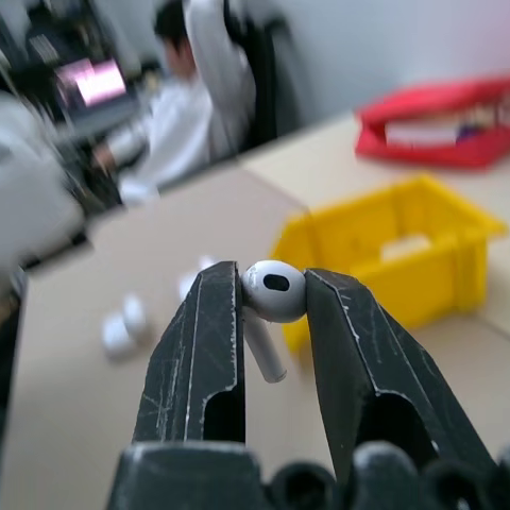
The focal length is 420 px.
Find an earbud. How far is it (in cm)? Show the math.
Pixel: (274, 287)
Edge pixels: (273, 260), (273, 321)
Span in the image = 321 - 260 = 61 px
True span ≈ 1.4 cm
Depth = focal length × true span / span in the image = 420 × 1.4 / 61 = 9.6 cm
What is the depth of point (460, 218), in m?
0.33
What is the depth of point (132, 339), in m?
0.40
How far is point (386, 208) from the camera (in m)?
0.39
